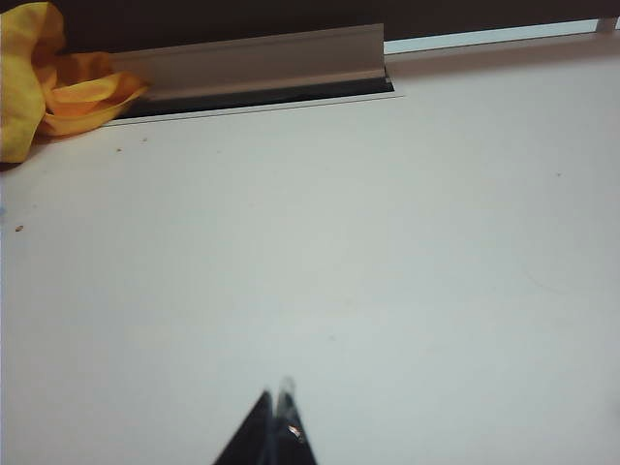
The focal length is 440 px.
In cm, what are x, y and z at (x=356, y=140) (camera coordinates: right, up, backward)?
(3.8, 9.4, -44.3)

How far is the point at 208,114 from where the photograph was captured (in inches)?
21.11

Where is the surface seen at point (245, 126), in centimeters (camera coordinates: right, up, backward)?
(-8.2, 12.1, -49.8)

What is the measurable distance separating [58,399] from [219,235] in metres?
0.150

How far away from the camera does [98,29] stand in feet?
1.948

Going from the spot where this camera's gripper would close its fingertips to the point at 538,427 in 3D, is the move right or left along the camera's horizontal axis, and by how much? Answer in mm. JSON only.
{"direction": "right", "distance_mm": 109}

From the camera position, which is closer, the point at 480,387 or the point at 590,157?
the point at 480,387

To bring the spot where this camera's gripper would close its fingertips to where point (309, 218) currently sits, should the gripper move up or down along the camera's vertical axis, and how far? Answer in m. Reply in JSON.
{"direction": "up", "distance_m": 0.050}

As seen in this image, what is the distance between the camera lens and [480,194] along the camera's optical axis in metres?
0.348

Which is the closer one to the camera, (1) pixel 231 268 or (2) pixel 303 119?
(1) pixel 231 268

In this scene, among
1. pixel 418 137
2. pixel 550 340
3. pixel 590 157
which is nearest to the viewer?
pixel 550 340

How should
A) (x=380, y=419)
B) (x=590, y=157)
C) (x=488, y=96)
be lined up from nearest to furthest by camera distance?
(x=380, y=419)
(x=590, y=157)
(x=488, y=96)

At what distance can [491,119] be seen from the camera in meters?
0.447

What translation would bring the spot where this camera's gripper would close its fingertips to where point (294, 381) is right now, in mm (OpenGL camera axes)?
(-3, -40, -139)

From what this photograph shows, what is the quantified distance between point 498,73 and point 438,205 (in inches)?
11.58

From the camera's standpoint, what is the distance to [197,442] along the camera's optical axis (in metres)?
0.214

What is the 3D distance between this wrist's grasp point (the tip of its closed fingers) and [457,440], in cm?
14.0

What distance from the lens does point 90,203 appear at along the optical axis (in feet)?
1.316

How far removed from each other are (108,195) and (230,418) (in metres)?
0.272

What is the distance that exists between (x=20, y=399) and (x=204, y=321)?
10.6 cm

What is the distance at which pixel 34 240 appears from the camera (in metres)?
0.364

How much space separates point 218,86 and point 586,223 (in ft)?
1.590

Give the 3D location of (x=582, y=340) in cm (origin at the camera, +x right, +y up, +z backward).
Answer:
(14.1, -5.7, -23.5)

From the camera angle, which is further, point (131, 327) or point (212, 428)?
point (131, 327)

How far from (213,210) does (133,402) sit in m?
0.175

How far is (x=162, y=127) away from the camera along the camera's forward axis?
0.520 metres

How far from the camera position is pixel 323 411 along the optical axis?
8.62 inches
